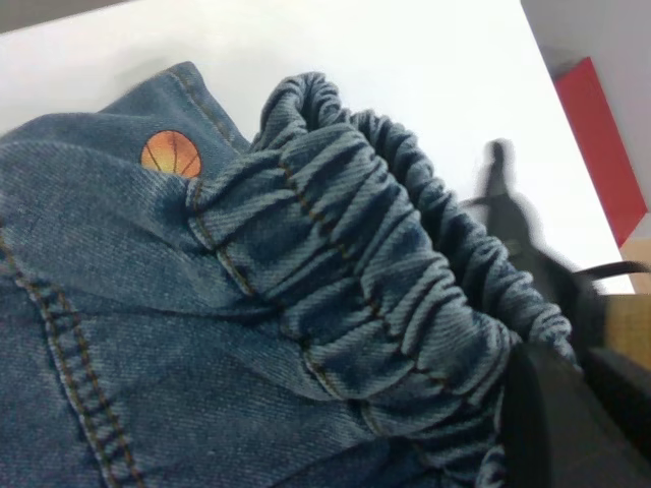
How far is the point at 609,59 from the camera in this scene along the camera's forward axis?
143.6 cm

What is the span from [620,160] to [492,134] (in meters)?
1.059

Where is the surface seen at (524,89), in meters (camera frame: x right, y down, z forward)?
(0.193, -0.163, 0.633)

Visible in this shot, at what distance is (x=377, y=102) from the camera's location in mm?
467

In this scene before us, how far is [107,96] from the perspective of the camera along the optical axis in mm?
318

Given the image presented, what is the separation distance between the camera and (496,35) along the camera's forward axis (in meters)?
0.617

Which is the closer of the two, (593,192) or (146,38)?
(146,38)

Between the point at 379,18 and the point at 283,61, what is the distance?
0.399 feet

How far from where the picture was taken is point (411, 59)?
50.8 centimetres

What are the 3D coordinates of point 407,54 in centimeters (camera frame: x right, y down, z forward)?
(6.1, -15.9, 50.5)

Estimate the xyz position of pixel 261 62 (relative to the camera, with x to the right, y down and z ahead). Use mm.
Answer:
(-44, -120, 396)

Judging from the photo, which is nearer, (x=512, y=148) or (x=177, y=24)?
(x=177, y=24)

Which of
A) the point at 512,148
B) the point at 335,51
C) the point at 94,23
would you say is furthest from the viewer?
the point at 512,148

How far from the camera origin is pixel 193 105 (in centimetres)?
35.0

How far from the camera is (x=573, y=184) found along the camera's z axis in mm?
668

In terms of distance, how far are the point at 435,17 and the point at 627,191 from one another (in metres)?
1.101

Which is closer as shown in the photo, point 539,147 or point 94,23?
point 94,23

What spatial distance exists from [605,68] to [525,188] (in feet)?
3.386

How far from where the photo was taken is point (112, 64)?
32.4cm

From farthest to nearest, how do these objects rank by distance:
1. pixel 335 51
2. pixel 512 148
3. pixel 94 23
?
pixel 512 148 → pixel 335 51 → pixel 94 23

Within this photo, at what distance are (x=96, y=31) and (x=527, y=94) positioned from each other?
0.450 meters

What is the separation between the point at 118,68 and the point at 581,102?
129.3cm

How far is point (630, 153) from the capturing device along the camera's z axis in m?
1.486
